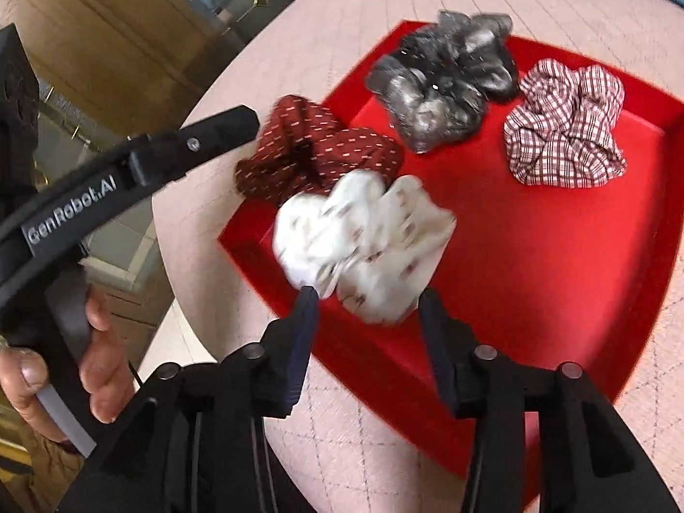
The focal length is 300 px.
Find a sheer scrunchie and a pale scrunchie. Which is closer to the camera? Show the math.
Sheer scrunchie: pixel (440, 76), depth: about 16.5 cm
Pale scrunchie: pixel (363, 241), depth: about 13.1 cm
Compare the depths: 13.1 < 16.5
Closer to the camera: pale scrunchie
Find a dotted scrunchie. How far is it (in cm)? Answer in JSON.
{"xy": [314, 149], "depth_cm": 17.9}
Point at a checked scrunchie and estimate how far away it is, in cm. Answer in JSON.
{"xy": [567, 125], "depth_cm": 12.8}
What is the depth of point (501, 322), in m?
0.13
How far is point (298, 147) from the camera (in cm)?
17.6
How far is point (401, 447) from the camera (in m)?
0.12
